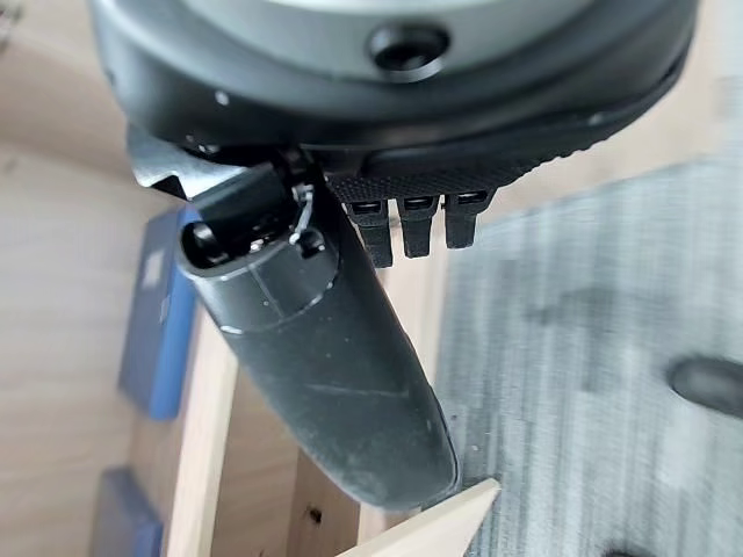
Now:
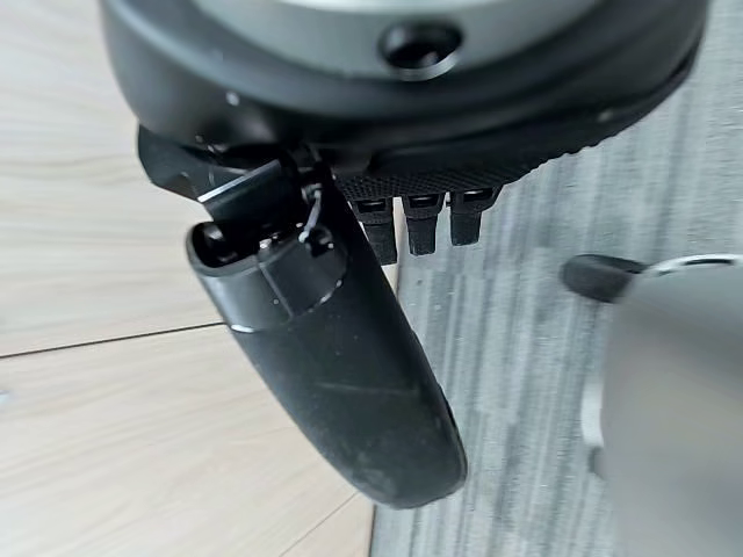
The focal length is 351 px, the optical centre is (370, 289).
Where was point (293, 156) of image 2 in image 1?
on the gripper
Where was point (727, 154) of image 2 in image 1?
out of view
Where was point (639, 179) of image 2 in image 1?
[709, 333]
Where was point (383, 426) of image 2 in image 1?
on the gripper
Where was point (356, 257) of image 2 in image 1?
on the gripper
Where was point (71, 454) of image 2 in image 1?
out of view
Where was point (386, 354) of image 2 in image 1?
on the gripper
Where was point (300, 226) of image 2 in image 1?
moved
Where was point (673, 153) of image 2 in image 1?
out of view
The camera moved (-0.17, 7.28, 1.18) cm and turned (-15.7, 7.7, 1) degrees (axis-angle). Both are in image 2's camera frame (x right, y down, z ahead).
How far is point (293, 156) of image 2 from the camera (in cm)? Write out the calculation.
Same point in image 1: it moves with the camera, so can't triangulate
Estimated depth ~ 5.9 cm
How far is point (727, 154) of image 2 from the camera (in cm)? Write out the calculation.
Same point in image 1: out of view, so can't triangulate
Estimated depth ~ 44.9 cm
